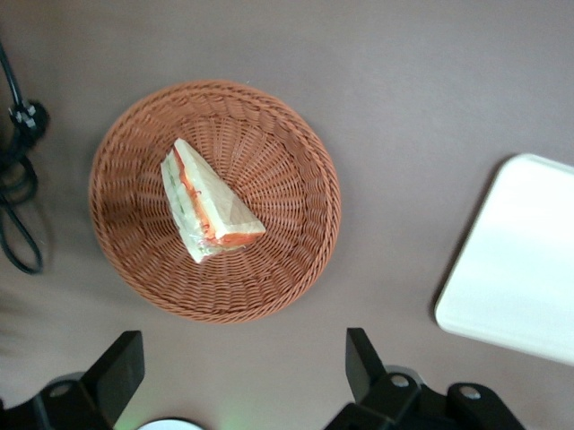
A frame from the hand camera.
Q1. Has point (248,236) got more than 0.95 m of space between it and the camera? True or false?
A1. False.

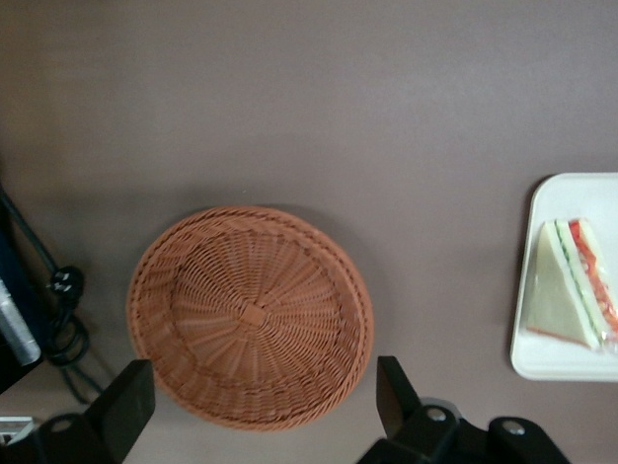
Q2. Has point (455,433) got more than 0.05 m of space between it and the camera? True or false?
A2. True.

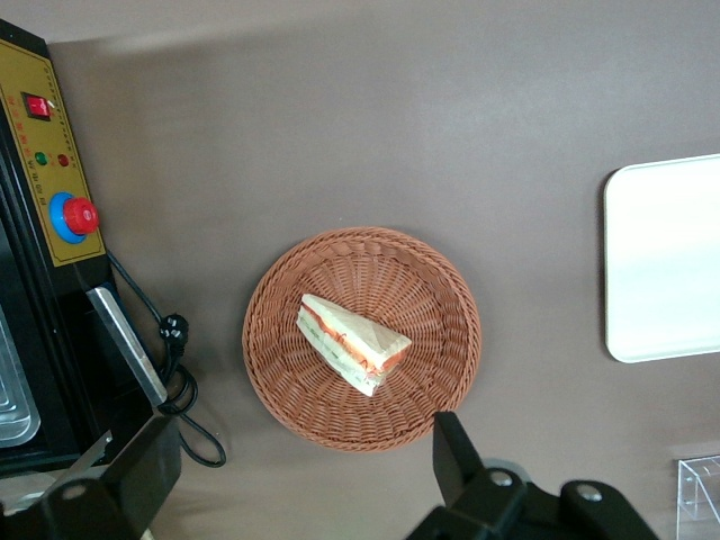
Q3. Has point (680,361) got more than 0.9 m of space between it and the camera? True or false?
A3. False.

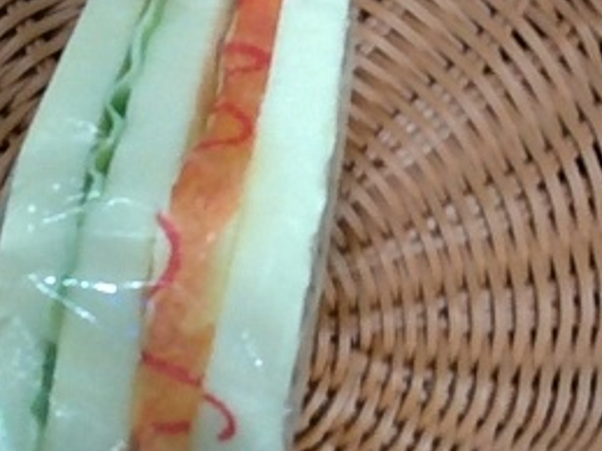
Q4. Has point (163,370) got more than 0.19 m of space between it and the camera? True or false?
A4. False.

